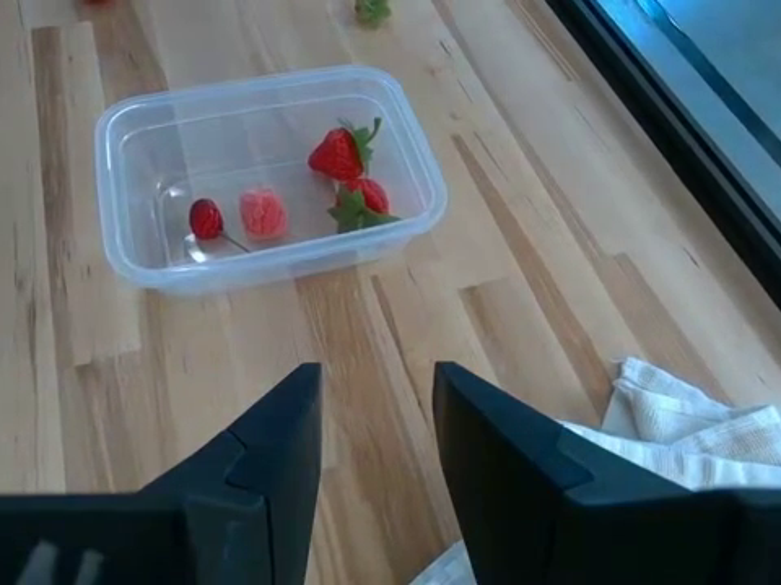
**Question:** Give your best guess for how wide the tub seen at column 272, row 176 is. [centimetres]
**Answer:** about 12.1 centimetres

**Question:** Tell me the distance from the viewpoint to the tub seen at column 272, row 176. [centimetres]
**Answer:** about 33.9 centimetres

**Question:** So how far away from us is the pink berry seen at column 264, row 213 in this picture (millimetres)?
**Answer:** about 310 millimetres

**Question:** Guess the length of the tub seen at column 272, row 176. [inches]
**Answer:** about 7.2 inches

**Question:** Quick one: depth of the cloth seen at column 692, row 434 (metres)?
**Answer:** about 0.263 metres

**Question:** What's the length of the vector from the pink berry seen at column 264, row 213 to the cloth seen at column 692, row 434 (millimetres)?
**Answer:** about 254 millimetres

